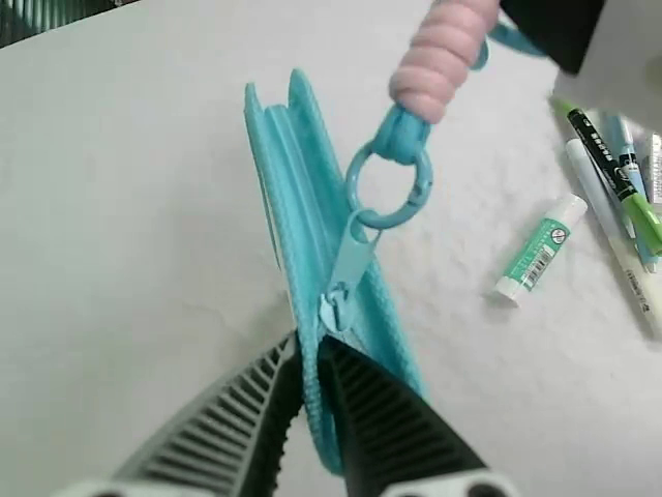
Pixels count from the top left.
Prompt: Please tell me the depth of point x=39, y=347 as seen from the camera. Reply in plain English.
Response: In this image, the depth of point x=39, y=347 is roughly 35.3 cm.

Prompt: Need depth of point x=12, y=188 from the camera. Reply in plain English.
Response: The camera is separated from point x=12, y=188 by 41.0 cm.

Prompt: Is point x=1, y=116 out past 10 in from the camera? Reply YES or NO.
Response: YES

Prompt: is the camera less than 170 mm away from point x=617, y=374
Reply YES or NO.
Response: NO

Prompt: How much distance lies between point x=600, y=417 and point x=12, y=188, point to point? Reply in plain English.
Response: Point x=600, y=417 and point x=12, y=188 sit about 48.5 cm from each other.

